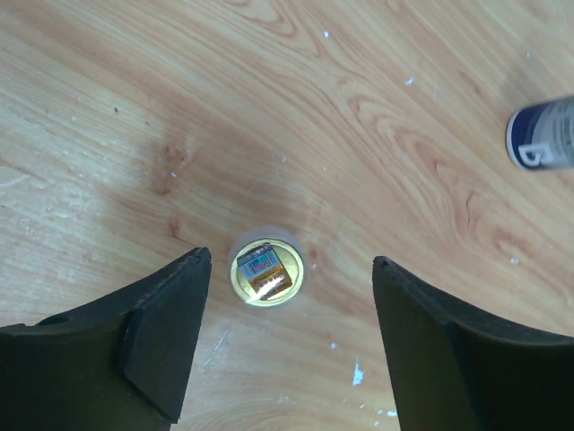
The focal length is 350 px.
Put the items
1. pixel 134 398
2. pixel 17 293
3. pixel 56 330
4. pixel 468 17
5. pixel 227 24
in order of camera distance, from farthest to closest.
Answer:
1. pixel 468 17
2. pixel 227 24
3. pixel 17 293
4. pixel 134 398
5. pixel 56 330

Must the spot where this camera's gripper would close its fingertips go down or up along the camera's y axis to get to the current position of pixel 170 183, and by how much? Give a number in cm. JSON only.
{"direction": "up", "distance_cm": 3.6}

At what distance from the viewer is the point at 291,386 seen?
201mm

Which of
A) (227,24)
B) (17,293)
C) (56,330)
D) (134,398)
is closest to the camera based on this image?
(56,330)

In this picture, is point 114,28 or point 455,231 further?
point 455,231

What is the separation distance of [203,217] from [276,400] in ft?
0.36

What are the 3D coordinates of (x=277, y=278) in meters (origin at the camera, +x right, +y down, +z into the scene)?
(-0.007, 0.029, 0.171)

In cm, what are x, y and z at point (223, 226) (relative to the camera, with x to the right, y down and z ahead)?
(-3.6, 0.4, 18.3)

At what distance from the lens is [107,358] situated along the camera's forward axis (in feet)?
0.23

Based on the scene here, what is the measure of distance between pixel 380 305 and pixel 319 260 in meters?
0.07

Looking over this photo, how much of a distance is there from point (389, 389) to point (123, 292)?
19.6 cm

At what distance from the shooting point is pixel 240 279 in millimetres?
170

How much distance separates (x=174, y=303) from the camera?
0.11 meters

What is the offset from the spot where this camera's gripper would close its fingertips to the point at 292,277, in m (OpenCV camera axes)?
(0.001, 0.011, 0.025)

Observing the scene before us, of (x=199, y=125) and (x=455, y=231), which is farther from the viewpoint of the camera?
(x=455, y=231)

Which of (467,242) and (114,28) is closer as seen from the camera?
(114,28)

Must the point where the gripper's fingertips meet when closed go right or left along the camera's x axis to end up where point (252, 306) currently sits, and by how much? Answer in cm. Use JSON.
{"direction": "left", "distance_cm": 2.1}

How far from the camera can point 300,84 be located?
7.78 inches

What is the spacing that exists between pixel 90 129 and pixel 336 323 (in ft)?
0.55

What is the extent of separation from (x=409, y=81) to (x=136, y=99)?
0.547ft

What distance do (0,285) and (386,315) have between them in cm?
15.9

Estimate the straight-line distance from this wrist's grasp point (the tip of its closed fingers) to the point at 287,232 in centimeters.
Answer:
4.9

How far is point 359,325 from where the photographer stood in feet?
0.72

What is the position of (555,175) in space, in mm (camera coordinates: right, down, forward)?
(223, -37, 294)

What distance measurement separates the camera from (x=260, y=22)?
0.19m

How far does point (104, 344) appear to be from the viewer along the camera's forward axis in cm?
7.0

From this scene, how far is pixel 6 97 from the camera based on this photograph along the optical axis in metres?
0.14
